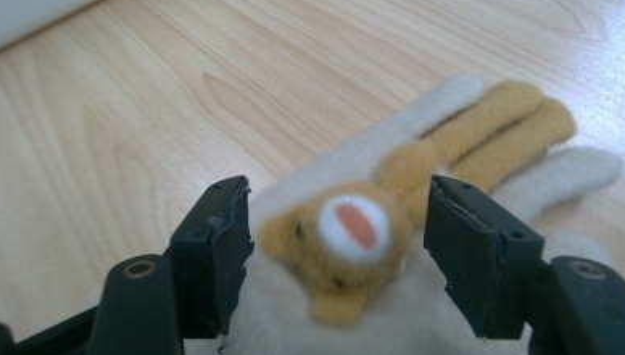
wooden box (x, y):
Not in this picture
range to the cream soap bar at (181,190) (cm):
Not in the image
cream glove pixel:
(419,199)
